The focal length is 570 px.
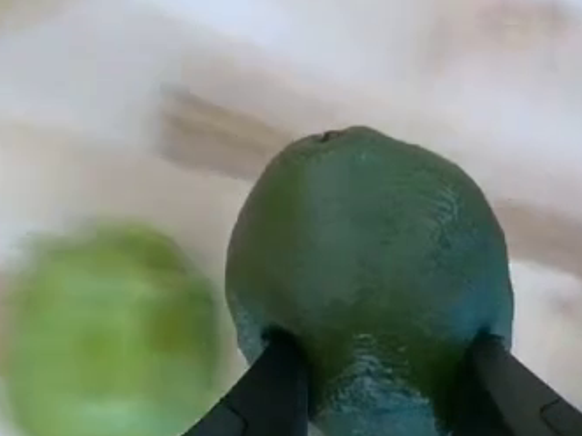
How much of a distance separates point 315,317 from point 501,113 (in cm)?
14.0

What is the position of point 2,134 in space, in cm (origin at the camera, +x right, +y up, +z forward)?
(-9.3, 2.7, 18.7)

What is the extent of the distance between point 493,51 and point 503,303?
126 millimetres

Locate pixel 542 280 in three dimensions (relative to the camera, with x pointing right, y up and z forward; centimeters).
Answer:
(9.7, -2.4, 21.7)

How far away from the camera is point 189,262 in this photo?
0.650 ft

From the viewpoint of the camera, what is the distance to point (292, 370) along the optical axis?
85 millimetres

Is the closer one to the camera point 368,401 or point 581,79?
point 368,401

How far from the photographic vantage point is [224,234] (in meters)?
0.20

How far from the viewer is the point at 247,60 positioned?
0.624ft

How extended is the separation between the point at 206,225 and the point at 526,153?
11.7 cm

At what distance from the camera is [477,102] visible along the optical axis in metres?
0.20

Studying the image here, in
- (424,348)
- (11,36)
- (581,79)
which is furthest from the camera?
(581,79)

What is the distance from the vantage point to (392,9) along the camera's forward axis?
19.2 centimetres

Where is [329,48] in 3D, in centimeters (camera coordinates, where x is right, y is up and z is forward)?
(1.3, 5.6, 19.2)

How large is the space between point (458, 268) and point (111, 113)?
0.444 feet

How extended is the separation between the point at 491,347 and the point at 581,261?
15.0cm

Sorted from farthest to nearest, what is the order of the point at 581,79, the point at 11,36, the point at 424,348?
the point at 581,79
the point at 11,36
the point at 424,348

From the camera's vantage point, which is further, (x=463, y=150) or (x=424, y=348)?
(x=463, y=150)

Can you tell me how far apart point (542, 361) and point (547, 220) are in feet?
0.19

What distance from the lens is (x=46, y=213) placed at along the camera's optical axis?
193mm

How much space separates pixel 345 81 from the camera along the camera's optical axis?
0.20 meters

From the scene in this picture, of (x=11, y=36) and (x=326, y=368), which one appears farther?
(x=11, y=36)

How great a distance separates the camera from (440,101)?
0.654 feet
